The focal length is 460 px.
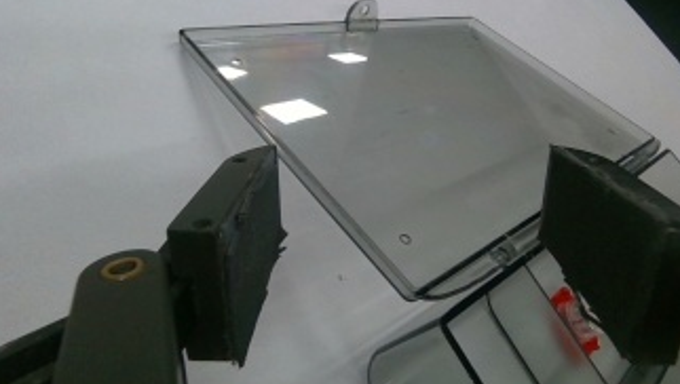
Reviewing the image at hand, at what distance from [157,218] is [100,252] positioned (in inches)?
0.66

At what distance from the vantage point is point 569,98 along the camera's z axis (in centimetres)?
28.6

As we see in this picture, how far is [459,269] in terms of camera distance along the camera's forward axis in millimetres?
115

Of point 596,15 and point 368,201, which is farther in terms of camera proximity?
point 596,15

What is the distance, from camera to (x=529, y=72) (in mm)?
280

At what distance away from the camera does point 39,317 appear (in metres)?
0.109

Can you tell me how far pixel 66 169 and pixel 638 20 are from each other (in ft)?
1.744

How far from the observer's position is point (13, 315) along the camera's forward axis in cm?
10.7

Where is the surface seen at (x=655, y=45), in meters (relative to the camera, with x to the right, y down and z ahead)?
(0.319, -0.148, 0.437)

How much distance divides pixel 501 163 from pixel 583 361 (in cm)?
9.1

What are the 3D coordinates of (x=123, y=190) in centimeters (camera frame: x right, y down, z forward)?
(-6.0, 0.0, 13.1)

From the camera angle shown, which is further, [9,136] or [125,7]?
[125,7]

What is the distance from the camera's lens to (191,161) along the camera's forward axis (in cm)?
14.6

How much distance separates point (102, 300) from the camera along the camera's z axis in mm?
61

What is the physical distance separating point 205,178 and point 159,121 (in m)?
0.024

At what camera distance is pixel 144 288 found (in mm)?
63

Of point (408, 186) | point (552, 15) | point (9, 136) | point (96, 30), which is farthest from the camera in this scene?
point (552, 15)

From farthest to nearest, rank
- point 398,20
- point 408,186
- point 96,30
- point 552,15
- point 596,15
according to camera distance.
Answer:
point 596,15 > point 552,15 > point 398,20 > point 408,186 > point 96,30

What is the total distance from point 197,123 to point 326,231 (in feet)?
0.182

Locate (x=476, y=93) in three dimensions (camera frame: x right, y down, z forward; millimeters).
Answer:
(73, -53, 240)

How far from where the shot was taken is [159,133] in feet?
0.477

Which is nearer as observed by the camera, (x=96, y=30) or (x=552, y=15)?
(x=96, y=30)

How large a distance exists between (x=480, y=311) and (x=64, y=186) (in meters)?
0.138
